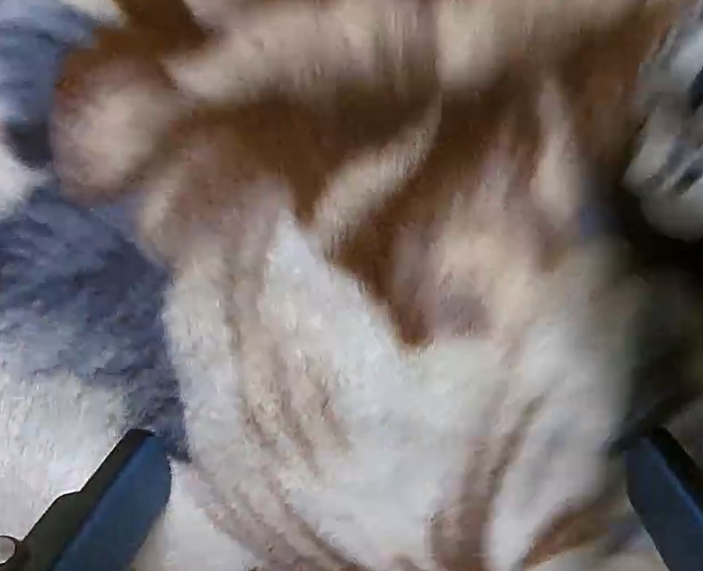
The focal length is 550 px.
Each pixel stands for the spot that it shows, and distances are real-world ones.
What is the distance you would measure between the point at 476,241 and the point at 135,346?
7.2 centimetres

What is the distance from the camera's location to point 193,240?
10.7cm

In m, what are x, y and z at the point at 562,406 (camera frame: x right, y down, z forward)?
(0.043, 0.025, 0.106)

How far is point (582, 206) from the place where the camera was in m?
0.103

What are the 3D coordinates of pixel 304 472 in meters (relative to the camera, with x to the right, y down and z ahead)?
(-0.010, 0.038, 0.107)

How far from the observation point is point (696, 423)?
103 mm

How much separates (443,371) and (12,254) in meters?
0.099

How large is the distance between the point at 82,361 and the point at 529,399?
0.094m

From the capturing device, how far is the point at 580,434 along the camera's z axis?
0.348ft

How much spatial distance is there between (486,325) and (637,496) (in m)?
0.052

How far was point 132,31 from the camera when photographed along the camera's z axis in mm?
108

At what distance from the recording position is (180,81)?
10.6cm

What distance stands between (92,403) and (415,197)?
0.080m

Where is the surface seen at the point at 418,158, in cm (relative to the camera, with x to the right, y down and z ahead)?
(1.3, -2.4, 10.3)

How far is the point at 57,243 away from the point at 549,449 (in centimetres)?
11.5

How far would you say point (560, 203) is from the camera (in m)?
0.103

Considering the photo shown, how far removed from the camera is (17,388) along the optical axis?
107 mm

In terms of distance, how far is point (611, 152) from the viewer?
4.01 inches
